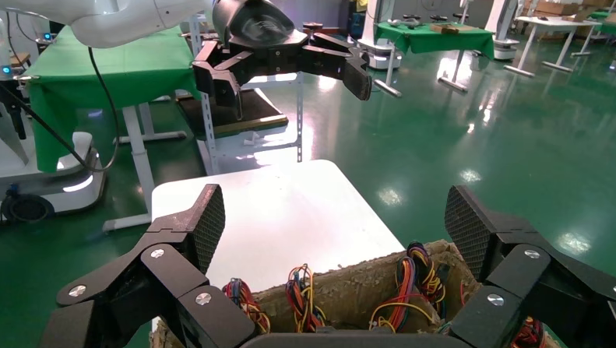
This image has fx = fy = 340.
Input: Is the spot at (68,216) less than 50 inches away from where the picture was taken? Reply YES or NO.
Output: NO
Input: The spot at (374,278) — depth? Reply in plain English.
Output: Measured from the camera, the spot at (374,278) is 16.6 inches away.
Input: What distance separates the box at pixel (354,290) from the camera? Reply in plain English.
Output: The distance from the camera to the box at pixel (354,290) is 16.5 inches.
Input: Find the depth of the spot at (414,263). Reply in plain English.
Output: By my estimate, the spot at (414,263) is 16.4 inches from the camera.
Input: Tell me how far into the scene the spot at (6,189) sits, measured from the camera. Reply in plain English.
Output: The depth of the spot at (6,189) is 59.8 inches.
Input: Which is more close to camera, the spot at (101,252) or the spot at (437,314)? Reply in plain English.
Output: The nearer to the camera, of the spot at (101,252) and the spot at (437,314), is the spot at (437,314).
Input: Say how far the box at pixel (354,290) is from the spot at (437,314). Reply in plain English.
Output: The box at pixel (354,290) and the spot at (437,314) are 4.1 inches apart.
